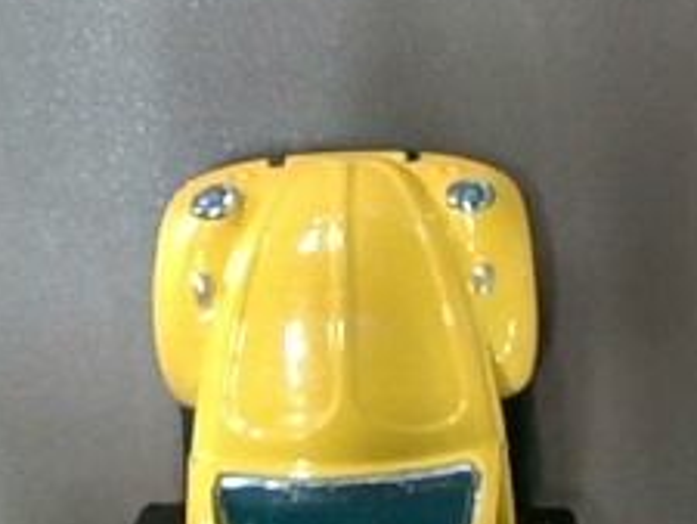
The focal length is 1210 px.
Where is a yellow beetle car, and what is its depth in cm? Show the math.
Position in the image: (342, 296)
Endpoints: (187, 499), (512, 499)
Size in pixels = 512 − 187 = 325 px
True size ≈ 3.7 cm
Distance from the camera = focal length × true size / size in pixels = 1210 × 3.7 / 325 = 13.8 cm
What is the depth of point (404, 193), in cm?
14.3
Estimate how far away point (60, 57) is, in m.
0.158
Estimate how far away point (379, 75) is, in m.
0.159
